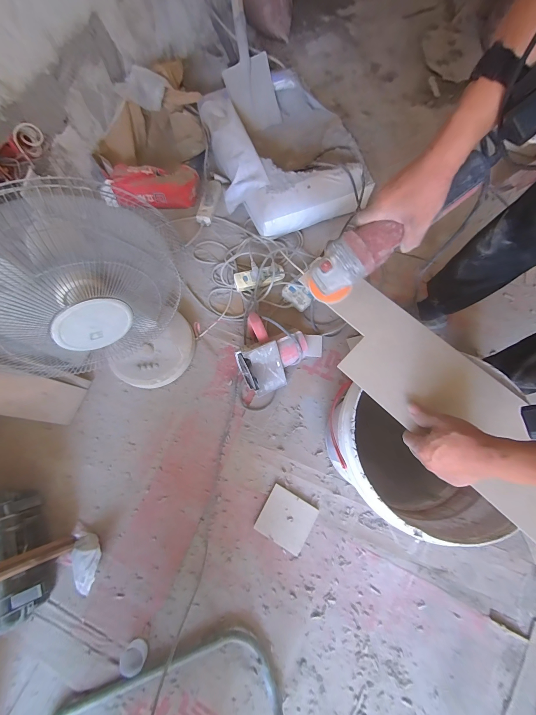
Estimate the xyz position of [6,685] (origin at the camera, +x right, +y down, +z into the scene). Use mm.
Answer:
(-595, 747, 635)

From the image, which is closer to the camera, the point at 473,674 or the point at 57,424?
the point at 473,674

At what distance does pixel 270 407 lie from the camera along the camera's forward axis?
0.805 meters

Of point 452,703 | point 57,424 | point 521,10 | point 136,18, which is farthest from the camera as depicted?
point 136,18

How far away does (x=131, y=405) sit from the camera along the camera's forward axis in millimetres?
819

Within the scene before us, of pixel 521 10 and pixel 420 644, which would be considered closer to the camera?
pixel 521 10

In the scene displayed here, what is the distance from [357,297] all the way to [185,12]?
54.91 inches

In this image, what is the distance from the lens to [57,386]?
748mm

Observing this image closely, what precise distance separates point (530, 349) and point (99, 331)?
0.836m

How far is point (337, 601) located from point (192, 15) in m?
2.001

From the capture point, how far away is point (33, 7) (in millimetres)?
655

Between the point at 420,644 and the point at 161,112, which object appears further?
the point at 161,112

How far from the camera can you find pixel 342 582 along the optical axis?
2.195ft

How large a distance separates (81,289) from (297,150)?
0.957 metres

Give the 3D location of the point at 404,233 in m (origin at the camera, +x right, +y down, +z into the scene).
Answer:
(0.192, -0.174, 0.392)

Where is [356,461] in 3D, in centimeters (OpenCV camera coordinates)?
(13.9, 16.4, 43.7)

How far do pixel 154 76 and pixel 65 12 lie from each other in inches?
9.34

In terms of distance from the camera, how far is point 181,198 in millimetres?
977

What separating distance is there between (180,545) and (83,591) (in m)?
0.226

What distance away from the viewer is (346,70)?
3.844 ft

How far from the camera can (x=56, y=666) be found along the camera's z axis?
0.642 m

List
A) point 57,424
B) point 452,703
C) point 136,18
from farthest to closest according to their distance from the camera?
point 136,18
point 57,424
point 452,703

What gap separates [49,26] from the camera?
2.283ft
